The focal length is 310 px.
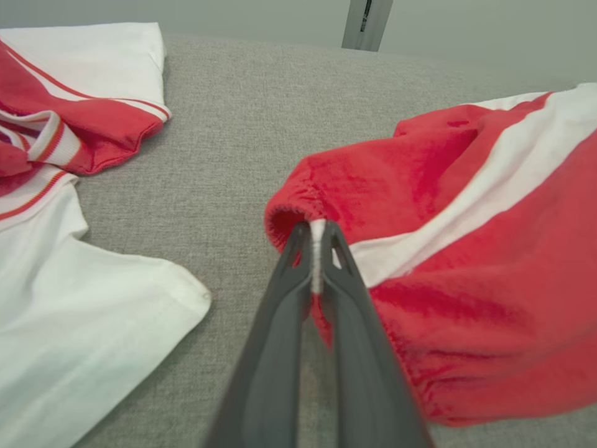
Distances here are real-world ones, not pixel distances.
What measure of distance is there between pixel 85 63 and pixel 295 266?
0.213m

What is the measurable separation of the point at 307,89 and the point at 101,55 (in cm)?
14.5

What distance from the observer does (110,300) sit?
0.112 meters

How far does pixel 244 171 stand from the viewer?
0.568 feet

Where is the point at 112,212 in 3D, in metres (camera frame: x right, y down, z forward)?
(-0.090, -0.006, 0.149)

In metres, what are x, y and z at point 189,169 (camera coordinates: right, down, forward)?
(-0.060, -0.030, 0.170)

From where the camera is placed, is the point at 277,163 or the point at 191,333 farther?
the point at 277,163

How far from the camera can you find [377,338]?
6.4cm

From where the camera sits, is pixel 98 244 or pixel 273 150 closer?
pixel 98 244

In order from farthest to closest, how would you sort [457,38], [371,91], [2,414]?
[457,38] → [371,91] → [2,414]

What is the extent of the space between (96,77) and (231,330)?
18.4cm

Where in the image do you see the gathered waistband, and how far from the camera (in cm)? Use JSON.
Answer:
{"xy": [316, 233], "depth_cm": 9.6}

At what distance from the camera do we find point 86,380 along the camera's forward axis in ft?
0.318

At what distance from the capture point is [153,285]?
0.390 ft

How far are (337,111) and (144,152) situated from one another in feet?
0.435

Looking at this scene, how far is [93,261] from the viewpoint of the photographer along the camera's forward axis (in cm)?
12.0

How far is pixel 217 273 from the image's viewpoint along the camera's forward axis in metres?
0.136

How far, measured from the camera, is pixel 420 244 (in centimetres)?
12.1
